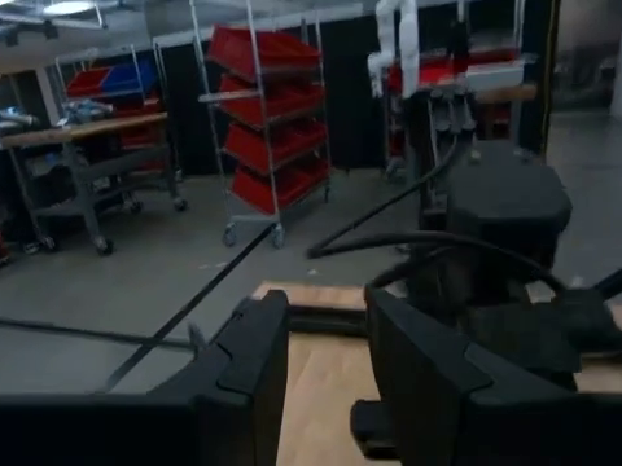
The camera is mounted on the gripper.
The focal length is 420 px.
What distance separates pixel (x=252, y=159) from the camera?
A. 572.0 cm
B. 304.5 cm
B

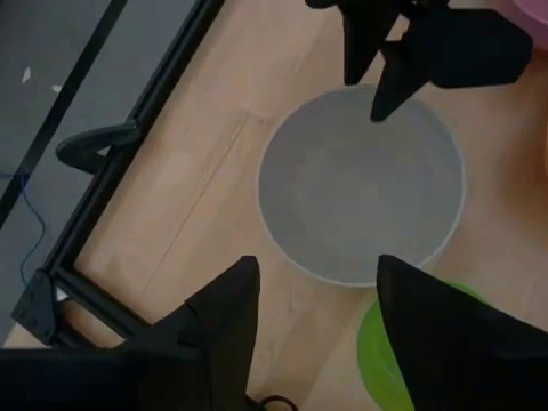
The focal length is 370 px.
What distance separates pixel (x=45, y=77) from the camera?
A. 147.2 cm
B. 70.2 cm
A

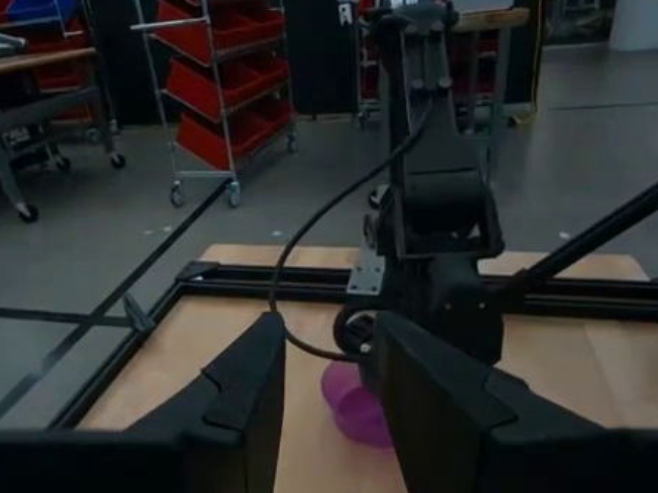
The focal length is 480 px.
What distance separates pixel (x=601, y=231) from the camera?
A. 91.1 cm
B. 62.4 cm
B

